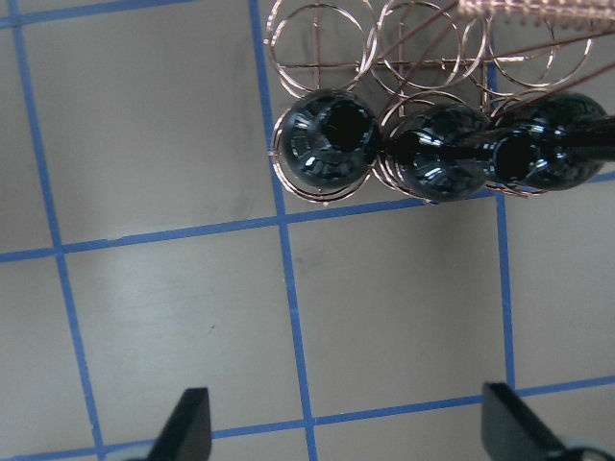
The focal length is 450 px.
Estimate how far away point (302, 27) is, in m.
0.456
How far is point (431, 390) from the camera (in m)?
0.520
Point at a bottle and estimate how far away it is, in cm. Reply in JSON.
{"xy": [344, 154], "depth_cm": 30.1}
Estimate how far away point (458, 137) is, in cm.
29.0
